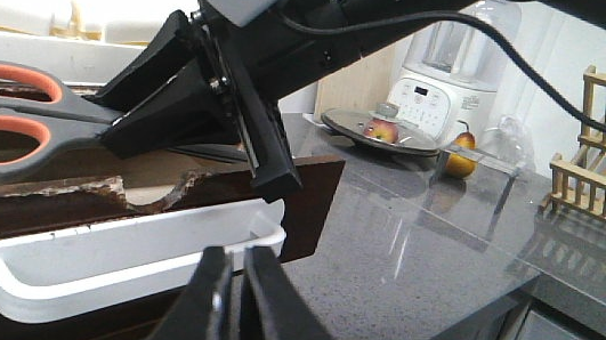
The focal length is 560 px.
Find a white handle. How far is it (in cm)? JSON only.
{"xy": [74, 272], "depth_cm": 27.2}
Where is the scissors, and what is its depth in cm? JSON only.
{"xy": [64, 123], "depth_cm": 29.7}
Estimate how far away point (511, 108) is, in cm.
142.7
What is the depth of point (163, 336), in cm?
7.8
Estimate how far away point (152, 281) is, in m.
0.264
